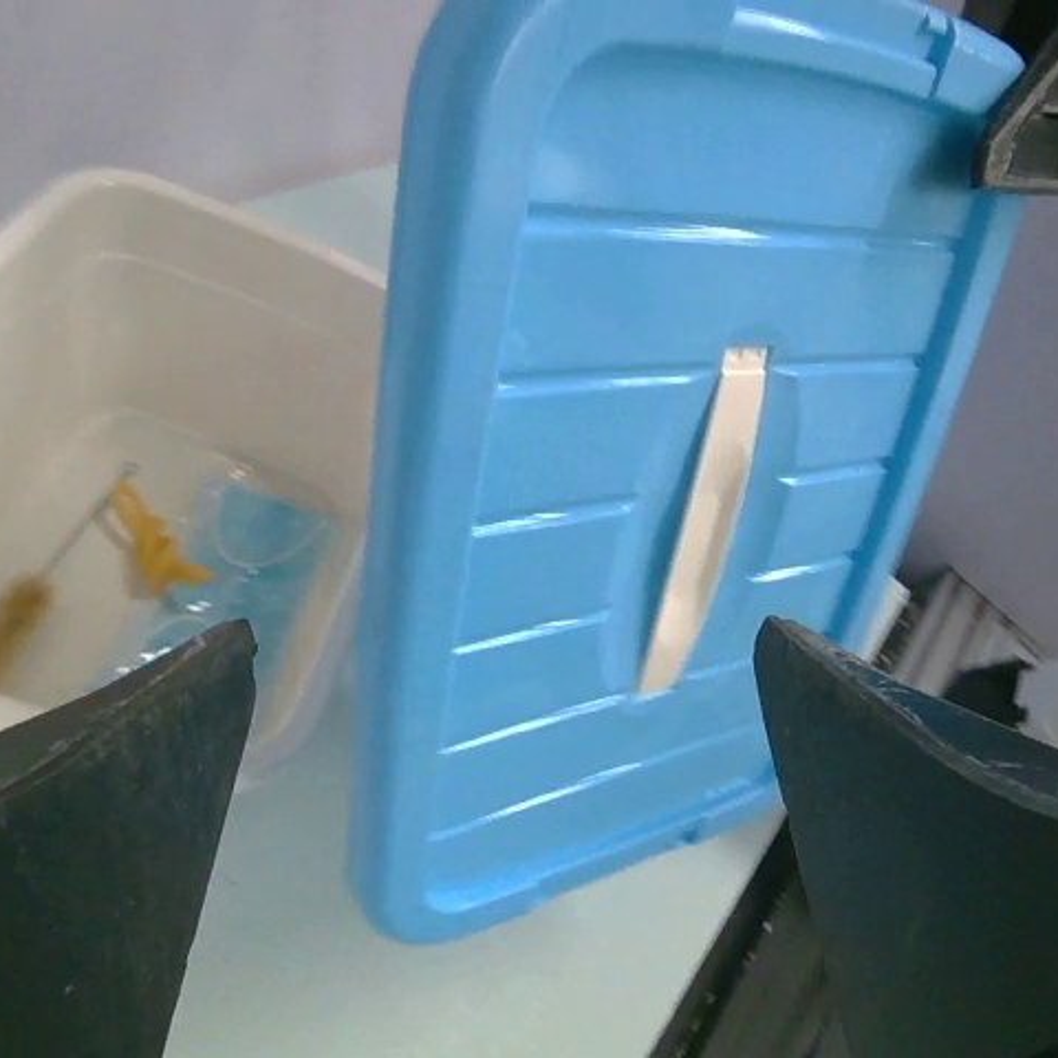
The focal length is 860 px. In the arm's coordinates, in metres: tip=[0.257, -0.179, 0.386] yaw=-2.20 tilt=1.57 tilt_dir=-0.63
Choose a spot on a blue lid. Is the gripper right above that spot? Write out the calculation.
Blue lid: pixel (699, 254)
Spot straight below the gripper: (246, 1030)
Offset right in the picture ~ 0.060 m
Offset up in the picture ~ 0.142 m
Picture right, in the arm's axes = (cos(yaw), sin(yaw)) = (cos(-2.20), sin(-2.20)) = (-0.589, -0.808)
Picture up, in the arm's axes = (-sin(yaw), cos(yaw)) = (0.808, -0.589)
Move = offset right * picture right + offset up * picture up = 0.060 * (-0.589, -0.808) + 0.142 * (0.808, -0.589) = (0.079, -0.132) m
Goal = tip + move = (0.257, -0.179) + (0.079, -0.132) = (0.336, -0.311) m
Distance to move = sqrt(0.079**2 + (-0.132)**2) = 0.154 m
Lined up (within 0.02 m)? 0.154 >= 0.02, so no
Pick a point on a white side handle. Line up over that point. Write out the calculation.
White side handle: pixel (735, 419)
Spot straight below the gripper: (246, 1030)
Offset right in the picture ~ 0.096 m
Offset up in the picture ~ 0.131 m
Picture right, in the arm's axes = (cos(yaw), sin(yaw)) = (cos(-2.20), sin(-2.20)) = (-0.589, -0.808)
Picture up, in the arm's axes = (-sin(yaw), cos(yaw)) = (0.808, -0.589)
Move = offset right * picture right + offset up * picture up = 0.096 * (-0.589, -0.808) + 0.131 * (0.808, -0.589) = (0.049, -0.155) m
Goal = tip + move = (0.257, -0.179) + (0.049, -0.155) = (0.306, -0.334) m
Distance to move = sqrt(0.049**2 + (-0.155)**2) = 0.163 m
Lined up already (within 0.02 m)? 0.163 >= 0.02, so no
